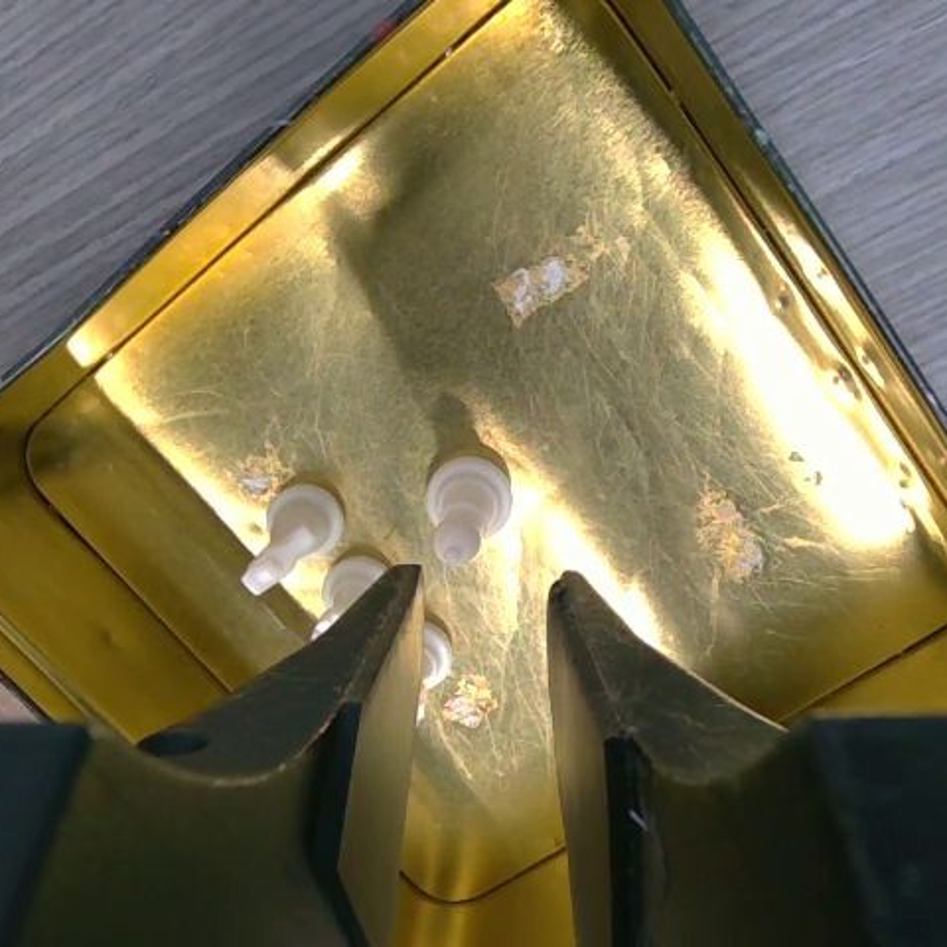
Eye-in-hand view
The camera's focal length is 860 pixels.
Prompt: Say whether the gold tray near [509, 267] is less than 2 inches from the pincer tips. Write 1 for yes and 0 for no.
Response: 0

